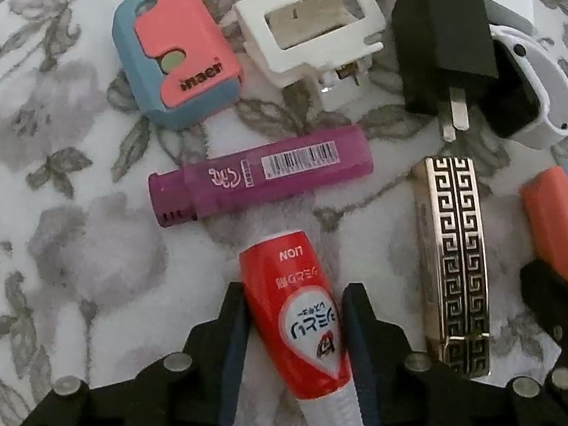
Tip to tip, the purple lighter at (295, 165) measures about 8.1 cm.
